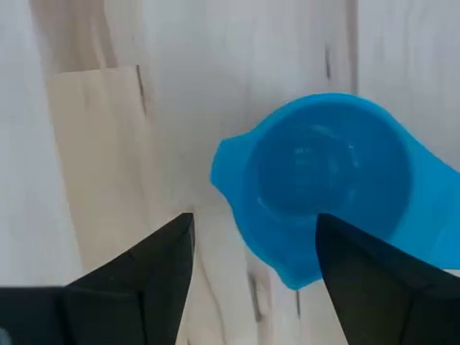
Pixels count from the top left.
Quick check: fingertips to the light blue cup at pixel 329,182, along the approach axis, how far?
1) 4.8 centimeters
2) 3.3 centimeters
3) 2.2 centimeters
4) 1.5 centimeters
2
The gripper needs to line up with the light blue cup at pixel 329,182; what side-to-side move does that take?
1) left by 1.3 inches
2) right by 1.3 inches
2
